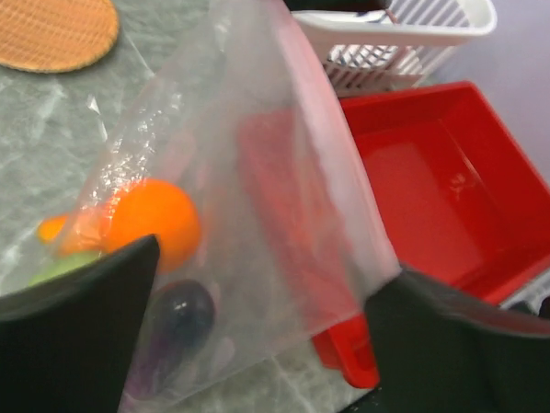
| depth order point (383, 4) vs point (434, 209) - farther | point (434, 209) |
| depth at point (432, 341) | 3.2 in |
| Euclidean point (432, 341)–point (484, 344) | 0.8 in |
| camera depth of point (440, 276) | 19.1 in |
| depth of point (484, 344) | 2.4 in |
